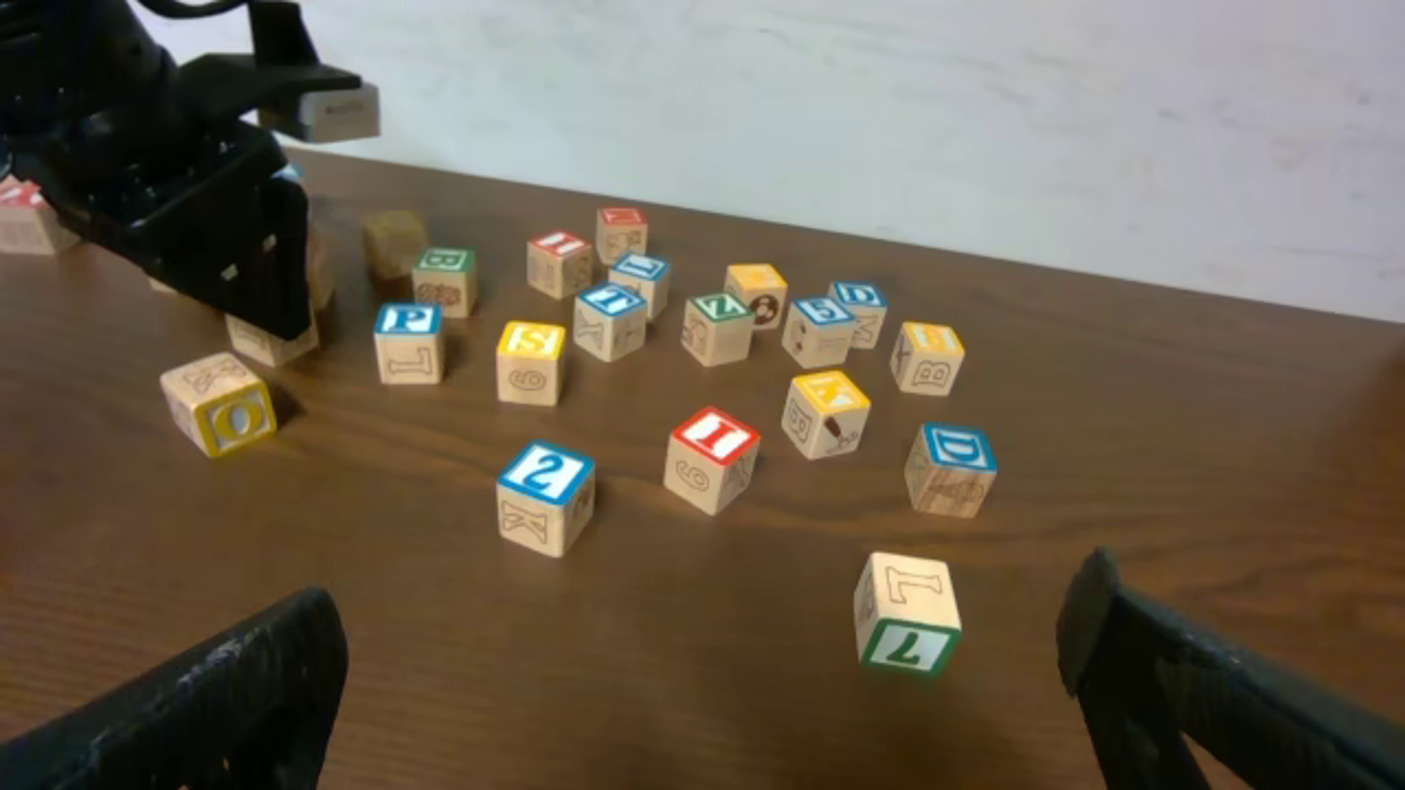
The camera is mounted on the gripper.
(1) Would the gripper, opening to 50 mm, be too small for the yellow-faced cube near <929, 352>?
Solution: no
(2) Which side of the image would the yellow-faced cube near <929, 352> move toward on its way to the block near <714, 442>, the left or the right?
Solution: left
